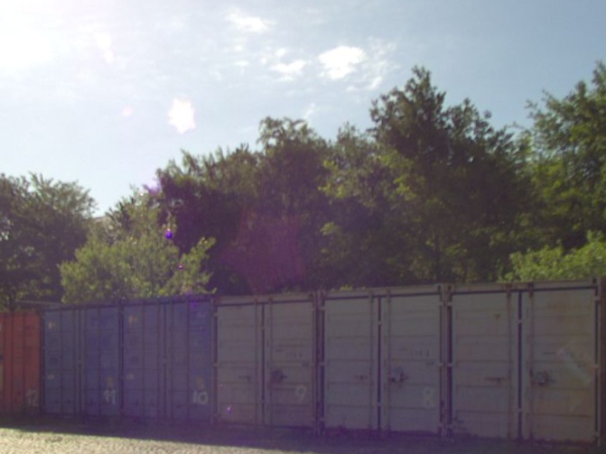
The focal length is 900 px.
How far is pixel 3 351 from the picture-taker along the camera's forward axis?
2098 cm

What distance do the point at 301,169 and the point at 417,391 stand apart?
96.8 ft

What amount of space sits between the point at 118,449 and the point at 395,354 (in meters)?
4.93

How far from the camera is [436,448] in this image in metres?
14.2

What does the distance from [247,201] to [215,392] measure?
93.6 ft

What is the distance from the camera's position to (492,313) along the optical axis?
14668 millimetres

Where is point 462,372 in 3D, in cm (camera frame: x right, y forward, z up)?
(257, 1479, -229)

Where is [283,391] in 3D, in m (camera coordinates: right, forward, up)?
(-0.38, 16.60, -2.96)

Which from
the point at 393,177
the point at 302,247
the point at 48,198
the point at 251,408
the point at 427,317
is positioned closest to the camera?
the point at 427,317

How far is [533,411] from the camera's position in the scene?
14.1 meters

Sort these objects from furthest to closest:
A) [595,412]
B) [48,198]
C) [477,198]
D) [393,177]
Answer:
[48,198] → [393,177] → [477,198] → [595,412]

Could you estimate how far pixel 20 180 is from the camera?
56.8 meters

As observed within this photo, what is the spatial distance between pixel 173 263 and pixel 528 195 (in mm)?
15179

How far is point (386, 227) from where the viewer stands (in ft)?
116

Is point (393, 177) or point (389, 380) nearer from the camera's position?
point (389, 380)

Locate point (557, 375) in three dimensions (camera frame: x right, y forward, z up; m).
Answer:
(3.82, 13.97, -2.20)

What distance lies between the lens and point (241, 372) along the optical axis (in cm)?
1711

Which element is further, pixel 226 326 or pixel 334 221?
pixel 334 221

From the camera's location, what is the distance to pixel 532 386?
1411 cm

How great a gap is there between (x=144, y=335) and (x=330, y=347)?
179 inches

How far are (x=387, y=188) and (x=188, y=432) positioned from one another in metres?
21.3

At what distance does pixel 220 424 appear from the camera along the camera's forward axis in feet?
56.0

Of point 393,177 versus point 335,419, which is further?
point 393,177
